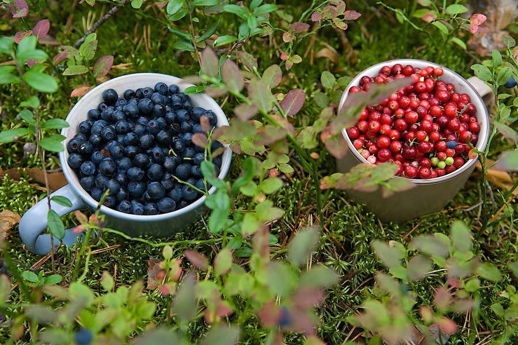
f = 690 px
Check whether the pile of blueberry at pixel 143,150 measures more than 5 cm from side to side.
Yes
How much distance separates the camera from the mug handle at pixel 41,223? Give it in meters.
0.408 m
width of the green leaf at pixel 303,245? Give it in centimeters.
1.1 cm
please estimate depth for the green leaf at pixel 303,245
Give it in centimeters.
32.9 cm
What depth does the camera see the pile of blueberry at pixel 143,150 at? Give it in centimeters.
42.8 cm
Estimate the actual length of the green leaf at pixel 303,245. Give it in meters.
0.020 m
